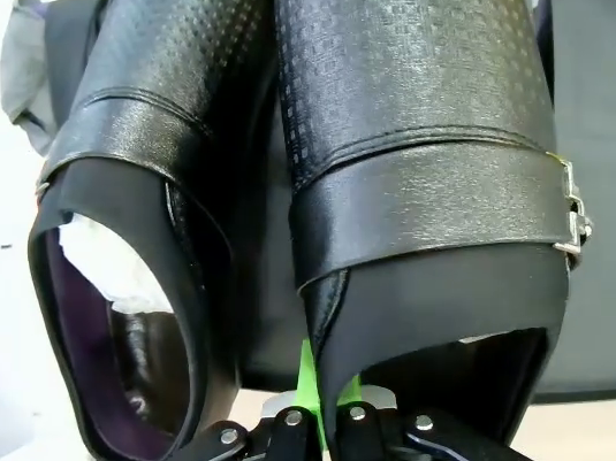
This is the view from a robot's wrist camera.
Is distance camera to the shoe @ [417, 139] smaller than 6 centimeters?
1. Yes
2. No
2.
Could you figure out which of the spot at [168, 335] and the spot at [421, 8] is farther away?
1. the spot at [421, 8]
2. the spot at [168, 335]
2.
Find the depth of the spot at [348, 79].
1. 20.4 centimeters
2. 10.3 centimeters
2.
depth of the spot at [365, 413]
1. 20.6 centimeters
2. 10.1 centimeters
2.
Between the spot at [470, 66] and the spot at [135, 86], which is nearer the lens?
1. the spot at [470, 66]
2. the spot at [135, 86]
1.
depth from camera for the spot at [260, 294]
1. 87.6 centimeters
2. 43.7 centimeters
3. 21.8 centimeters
3.
